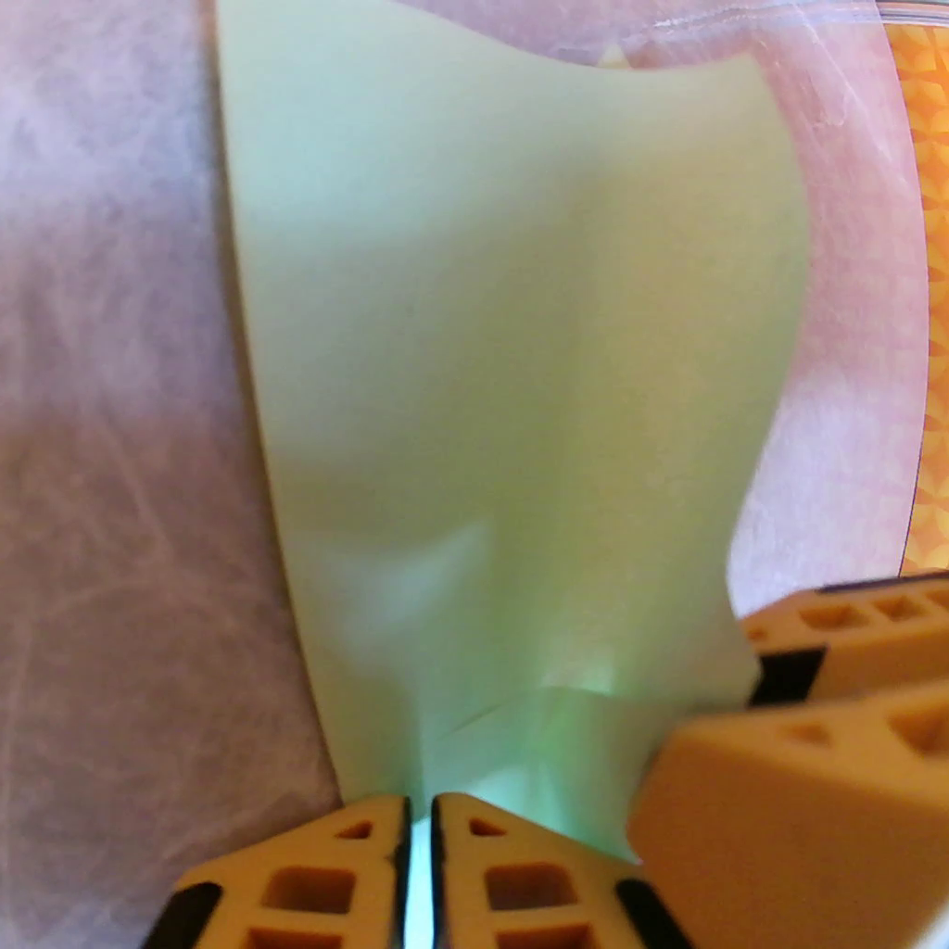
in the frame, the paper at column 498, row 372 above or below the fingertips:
above
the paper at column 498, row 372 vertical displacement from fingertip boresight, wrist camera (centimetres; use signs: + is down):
-6.0
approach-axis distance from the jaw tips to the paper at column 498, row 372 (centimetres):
1.8
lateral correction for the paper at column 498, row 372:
right
